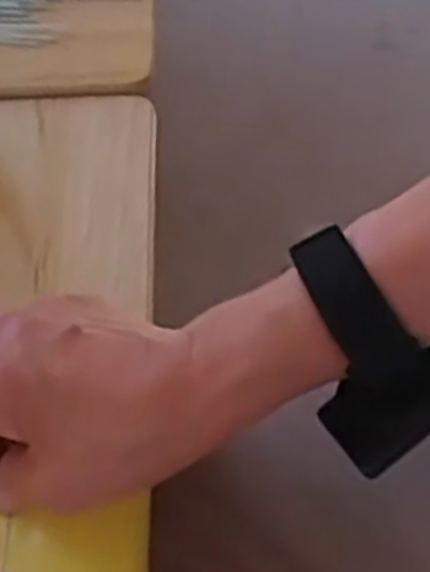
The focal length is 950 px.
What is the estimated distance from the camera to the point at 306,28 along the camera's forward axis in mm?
1134

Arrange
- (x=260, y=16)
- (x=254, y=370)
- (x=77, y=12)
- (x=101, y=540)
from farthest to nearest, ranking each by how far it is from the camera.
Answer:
(x=260, y=16), (x=77, y=12), (x=101, y=540), (x=254, y=370)

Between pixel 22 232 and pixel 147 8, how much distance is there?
0.16 meters

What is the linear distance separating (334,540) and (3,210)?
22.7 centimetres

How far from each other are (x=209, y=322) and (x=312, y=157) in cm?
80.9

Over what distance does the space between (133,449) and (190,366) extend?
36mm

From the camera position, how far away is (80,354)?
361 mm

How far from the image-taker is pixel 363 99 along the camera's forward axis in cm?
114.3

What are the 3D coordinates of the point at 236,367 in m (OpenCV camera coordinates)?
(0.007, 0.028, 0.344)

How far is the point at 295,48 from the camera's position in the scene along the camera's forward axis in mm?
1134

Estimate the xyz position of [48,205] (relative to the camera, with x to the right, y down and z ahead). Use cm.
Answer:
(-8.7, -4.2, 49.0)

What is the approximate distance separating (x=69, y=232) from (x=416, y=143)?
75.5cm

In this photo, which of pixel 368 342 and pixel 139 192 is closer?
pixel 368 342

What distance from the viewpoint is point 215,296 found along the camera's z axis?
1080 mm

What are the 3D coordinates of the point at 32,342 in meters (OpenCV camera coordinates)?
(-0.069, 0.021, 0.360)

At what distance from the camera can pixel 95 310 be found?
38.9 cm

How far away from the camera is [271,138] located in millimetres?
1141

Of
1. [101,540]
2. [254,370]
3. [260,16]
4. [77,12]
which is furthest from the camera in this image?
[260,16]

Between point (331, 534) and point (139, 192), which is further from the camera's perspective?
point (139, 192)

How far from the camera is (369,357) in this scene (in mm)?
357

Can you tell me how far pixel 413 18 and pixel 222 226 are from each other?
0.37 metres

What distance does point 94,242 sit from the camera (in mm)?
482

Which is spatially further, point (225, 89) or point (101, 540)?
point (225, 89)
